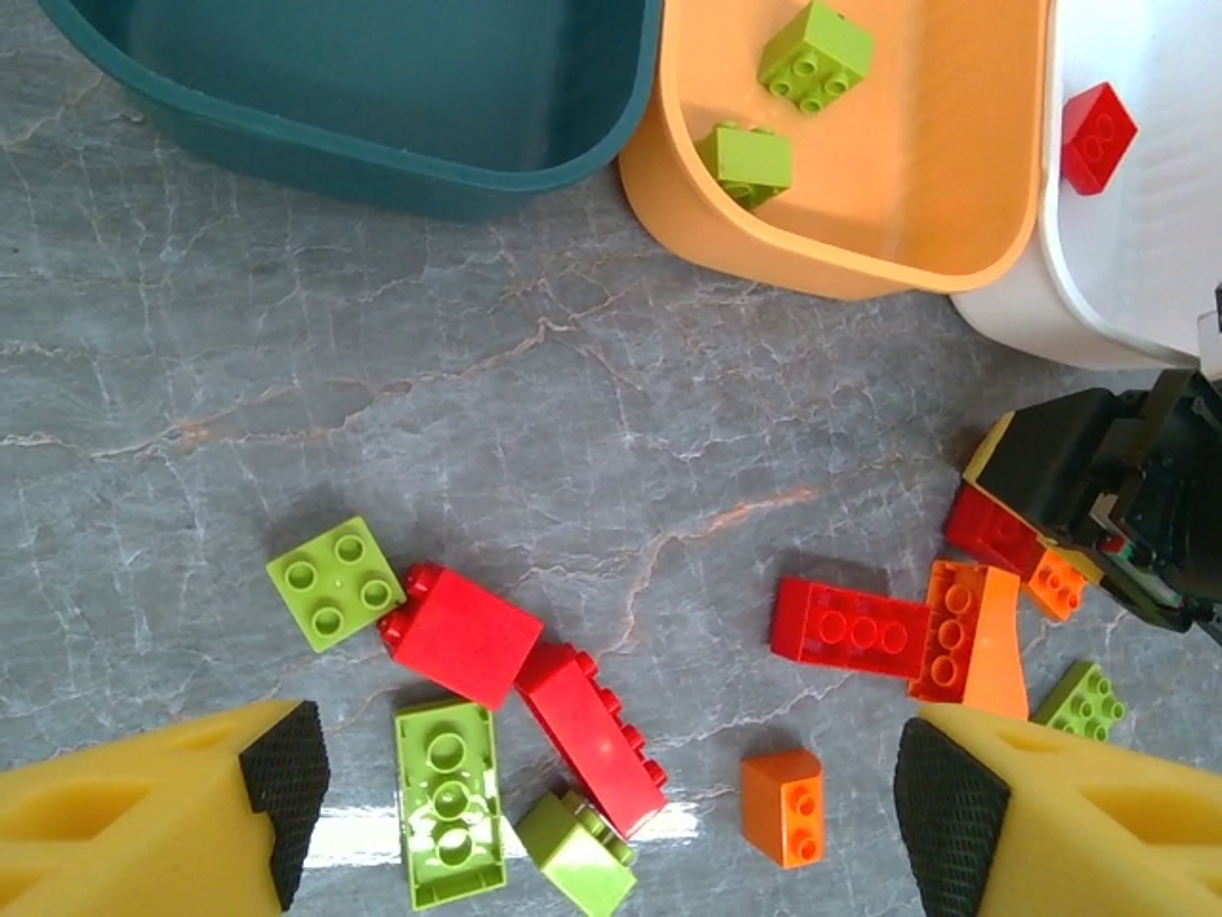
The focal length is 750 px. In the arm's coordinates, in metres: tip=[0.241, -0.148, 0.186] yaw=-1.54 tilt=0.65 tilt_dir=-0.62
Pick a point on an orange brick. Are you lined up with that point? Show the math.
Orange brick: pixel (783, 784)
Spot straight below the gripper: (413, 602)
Gap right in the image ≈ 0.135 m
Gap up in the image ≈ -0.076 m
Image right, in the arm's axes = (cos(yaw), sin(yaw)) = (cos(-1.54), sin(-1.54)) = (0.031, -1.000)
Image up, in the arm's axes = (-sin(yaw), cos(yaw)) = (1.000, 0.031)
Move = gap right × image right + gap up × image up = 0.135 × (0.031, -1.000) + (-0.076) × (1.000, 0.031) = (-0.072, -0.137) m
Goal = tip + move = (0.241, -0.148) + (-0.072, -0.137) = (0.169, -0.285) m
Distance to move = √((-0.072)² + (-0.137)²) = 0.155 m
Lined up (within 0.02 m)? 0.155 ≥ 0.02, so no
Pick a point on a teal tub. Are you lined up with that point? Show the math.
Teal tub: pixel (455, 109)
Spot straight below the gripper: (413, 602)
Gap right in the image ≈ 0.018 m
Gap up in the image ≈ 0.171 m
Image right, in the arm's axes = (cos(yaw), sin(yaw)) = (cos(-1.54), sin(-1.54)) = (0.031, -1.000)
Image up, in the arm's axes = (-sin(yaw), cos(yaw)) = (1.000, 0.031)
Move = gap right × image right + gap up × image up = 0.018 × (0.031, -1.000) + 0.171 × (1.000, 0.031) = (0.172, -0.013) m
Goal = tip + move = (0.241, -0.148) + (0.172, -0.013) = (0.413, -0.161) m
Distance to move = √(0.172² + (-0.013)²) = 0.172 m
Lined up (within 0.02 m)? 0.172 ≥ 0.02, so no
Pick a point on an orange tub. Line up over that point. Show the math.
Orange tub: pixel (913, 190)
Spot straight below the gripper: (413, 602)
Gap right in the image ≈ 0.224 m
Gap up in the image ≈ 0.169 m
Image right, in the arm's axes = (cos(yaw), sin(yaw)) = (cos(-1.54), sin(-1.54)) = (0.031, -1.000)
Image up, in the arm's axes = (-sin(yaw), cos(yaw)) = (1.000, 0.031)
Move = gap right × image right + gap up × image up = 0.224 × (0.031, -1.000) + 0.169 × (1.000, 0.031) = (0.176, -0.219) m
Goal = tip + move = (0.241, -0.148) + (0.176, -0.219) = (0.417, -0.367) m
Distance to move = √(0.176² + (-0.219)²) = 0.281 m
Lined up to begin with (within 0.02 m)? 0.281 ≥ 0.02, so no
